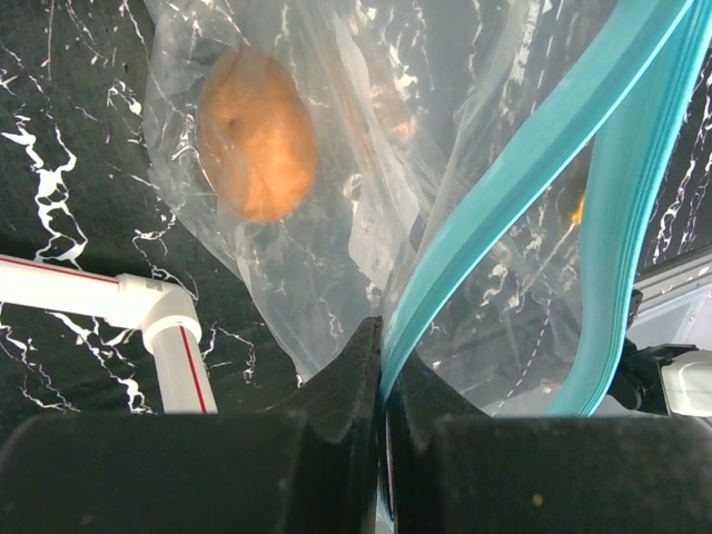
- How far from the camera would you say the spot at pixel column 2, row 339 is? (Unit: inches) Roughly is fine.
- 12 inches
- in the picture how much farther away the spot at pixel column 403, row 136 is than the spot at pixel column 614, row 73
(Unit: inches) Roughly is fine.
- 11 inches
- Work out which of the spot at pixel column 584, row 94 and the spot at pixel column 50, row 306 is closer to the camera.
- the spot at pixel column 584, row 94
